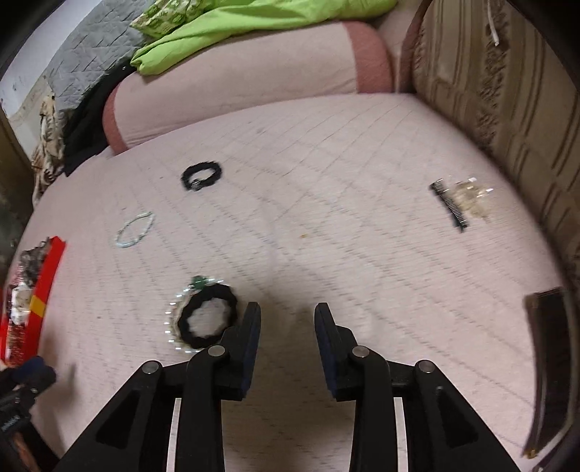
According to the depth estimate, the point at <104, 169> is 40.2 cm from the camera.
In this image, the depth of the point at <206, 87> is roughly 38.2 cm.
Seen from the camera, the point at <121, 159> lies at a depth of 40.1 cm.
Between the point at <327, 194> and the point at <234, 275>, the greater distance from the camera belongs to the point at <327, 194>.
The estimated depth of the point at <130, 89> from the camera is 36.0 cm.
